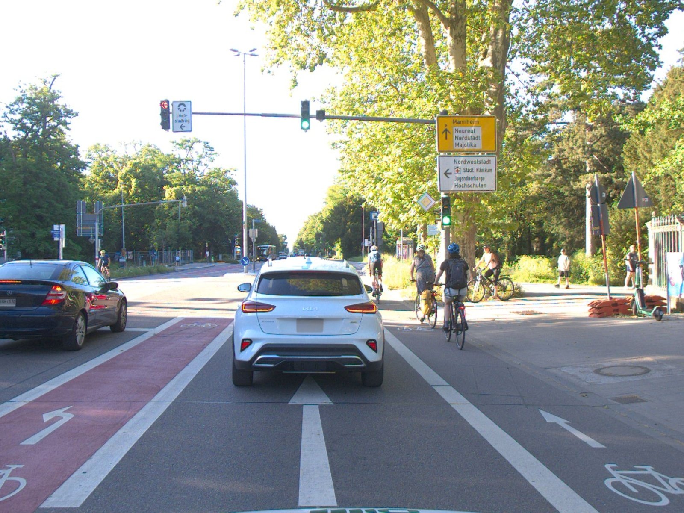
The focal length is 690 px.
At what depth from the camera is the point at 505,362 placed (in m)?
10.4

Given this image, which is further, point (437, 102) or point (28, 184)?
point (28, 184)

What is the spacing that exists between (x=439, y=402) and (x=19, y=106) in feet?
203

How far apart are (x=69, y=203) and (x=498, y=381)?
60.5 metres

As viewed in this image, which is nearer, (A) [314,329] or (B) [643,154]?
(A) [314,329]

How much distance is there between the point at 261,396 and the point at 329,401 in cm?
76

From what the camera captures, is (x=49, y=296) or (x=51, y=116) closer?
(x=49, y=296)

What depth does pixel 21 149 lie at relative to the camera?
5919 cm

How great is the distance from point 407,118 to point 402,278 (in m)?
9.92

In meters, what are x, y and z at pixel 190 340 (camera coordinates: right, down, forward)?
(-2.75, 1.46, 12.48)

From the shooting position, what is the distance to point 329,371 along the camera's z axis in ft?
24.8

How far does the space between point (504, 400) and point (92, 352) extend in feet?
21.5

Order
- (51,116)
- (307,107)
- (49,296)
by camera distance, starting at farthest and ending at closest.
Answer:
1. (51,116)
2. (307,107)
3. (49,296)

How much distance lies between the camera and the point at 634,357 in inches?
398

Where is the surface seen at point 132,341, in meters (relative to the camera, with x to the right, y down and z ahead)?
(-3.77, 1.45, 12.34)

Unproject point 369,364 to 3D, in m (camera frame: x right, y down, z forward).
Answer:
(0.30, 1.12, 7.52)

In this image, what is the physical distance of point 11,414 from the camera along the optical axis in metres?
6.73

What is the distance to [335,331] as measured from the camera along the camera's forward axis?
7.50 meters

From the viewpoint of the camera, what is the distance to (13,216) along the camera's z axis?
212 ft

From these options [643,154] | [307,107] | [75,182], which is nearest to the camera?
[307,107]

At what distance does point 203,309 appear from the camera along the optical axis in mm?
19391

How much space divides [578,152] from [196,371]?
69491mm

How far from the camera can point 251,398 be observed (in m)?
7.48
